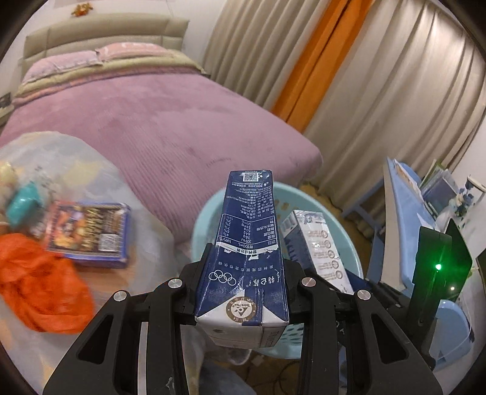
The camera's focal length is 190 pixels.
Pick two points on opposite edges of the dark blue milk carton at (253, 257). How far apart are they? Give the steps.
Real size ~ 3.7 cm
Opposite edges: (206, 263), (281, 255)
Size in the image = sqrt((281 - 206)**2 + (263 - 255)**2) = 75 px
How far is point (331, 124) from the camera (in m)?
1.43
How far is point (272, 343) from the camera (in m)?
0.08
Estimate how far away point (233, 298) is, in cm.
7.3
